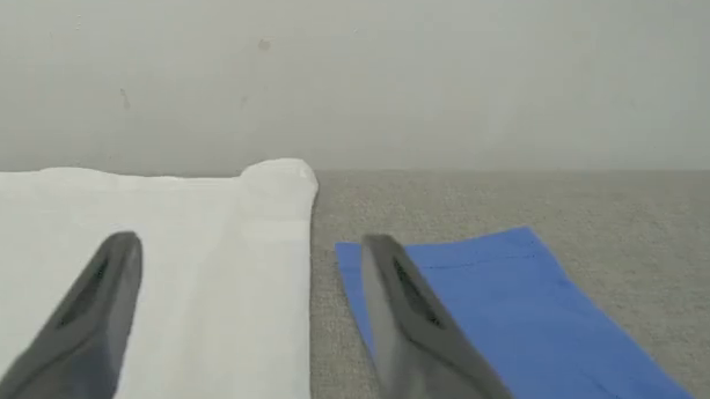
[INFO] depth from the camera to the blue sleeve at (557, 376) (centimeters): 23.6
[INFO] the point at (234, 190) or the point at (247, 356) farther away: point at (234, 190)
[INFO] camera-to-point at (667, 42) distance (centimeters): 48.9
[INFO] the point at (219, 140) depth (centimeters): 50.4
